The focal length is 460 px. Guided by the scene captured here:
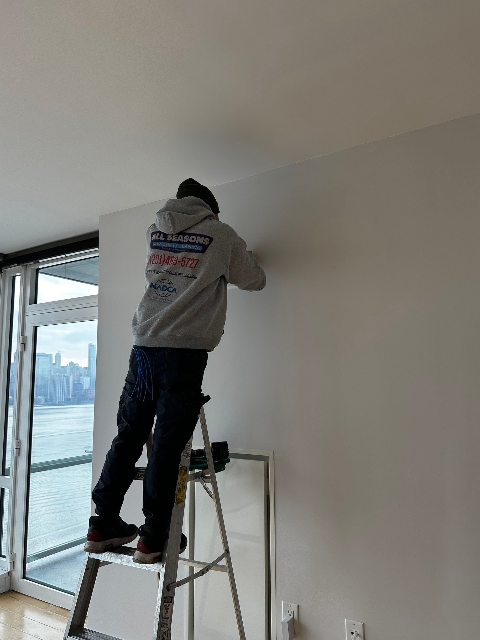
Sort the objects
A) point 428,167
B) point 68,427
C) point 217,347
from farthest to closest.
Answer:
1. point 68,427
2. point 217,347
3. point 428,167

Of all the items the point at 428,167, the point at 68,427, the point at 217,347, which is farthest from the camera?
the point at 68,427

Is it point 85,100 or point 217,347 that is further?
point 217,347

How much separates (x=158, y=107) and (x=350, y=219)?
1.00 meters

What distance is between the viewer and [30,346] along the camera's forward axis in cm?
369

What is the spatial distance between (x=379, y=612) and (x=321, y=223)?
5.71 feet

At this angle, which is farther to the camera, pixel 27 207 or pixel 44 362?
pixel 44 362

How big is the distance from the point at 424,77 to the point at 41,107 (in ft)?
5.01

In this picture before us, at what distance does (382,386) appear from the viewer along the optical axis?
6.66 feet

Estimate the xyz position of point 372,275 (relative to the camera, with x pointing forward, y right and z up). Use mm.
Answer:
(2112, 610, 205)

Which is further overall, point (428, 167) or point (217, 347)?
point (217, 347)

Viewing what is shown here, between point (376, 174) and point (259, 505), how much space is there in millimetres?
1686

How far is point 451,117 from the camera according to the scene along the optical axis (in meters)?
1.98

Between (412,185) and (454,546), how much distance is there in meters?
1.52

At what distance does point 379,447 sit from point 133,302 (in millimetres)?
1660

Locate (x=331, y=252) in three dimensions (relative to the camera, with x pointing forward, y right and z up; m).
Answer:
(2.23, 0.44, 0.33)

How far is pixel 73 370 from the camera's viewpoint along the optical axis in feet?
11.2

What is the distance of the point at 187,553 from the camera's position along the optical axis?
8.00 ft

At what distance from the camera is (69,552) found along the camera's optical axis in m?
3.29

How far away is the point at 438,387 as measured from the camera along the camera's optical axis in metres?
1.91

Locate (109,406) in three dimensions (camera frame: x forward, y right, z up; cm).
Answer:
(284, -80, -53)

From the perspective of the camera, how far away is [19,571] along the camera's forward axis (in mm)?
3481

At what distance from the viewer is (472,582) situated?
176 cm
